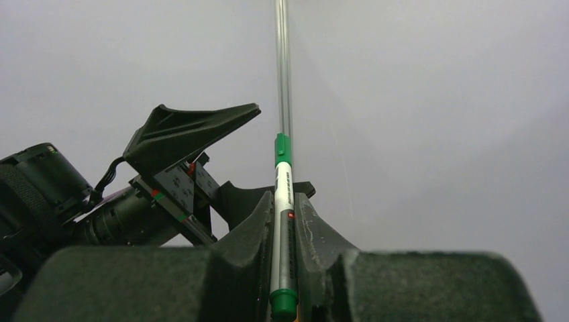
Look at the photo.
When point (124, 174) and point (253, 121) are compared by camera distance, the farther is point (253, 121).
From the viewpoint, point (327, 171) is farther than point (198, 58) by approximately 13.2 cm.
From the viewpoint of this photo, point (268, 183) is 93.8 cm away.
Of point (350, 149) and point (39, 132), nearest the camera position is point (39, 132).
